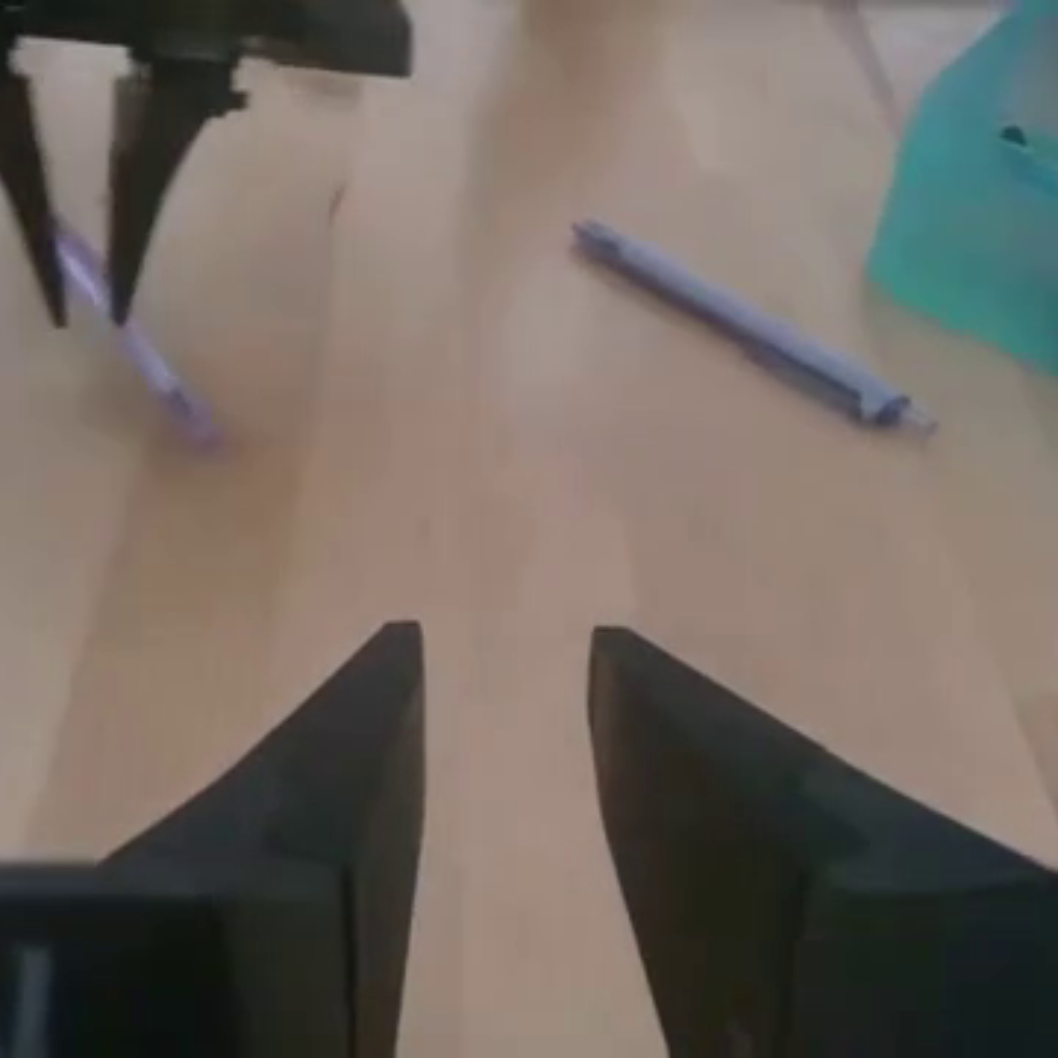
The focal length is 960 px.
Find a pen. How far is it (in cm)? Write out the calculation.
Pixel: (792, 354)
Opposite edges: (582, 221), (916, 428)
Size in the image = sqrt((916 - 582)**2 + (428 - 221)**2) = 393 px
Physical size ~ 13.9 cm
Distance from the camera = focal length * physical size / size in the image = 960 * 13.9 / 393 = 34.0 cm
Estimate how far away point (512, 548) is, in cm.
26.6
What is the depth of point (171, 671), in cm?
23.4
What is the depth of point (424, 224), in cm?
36.3
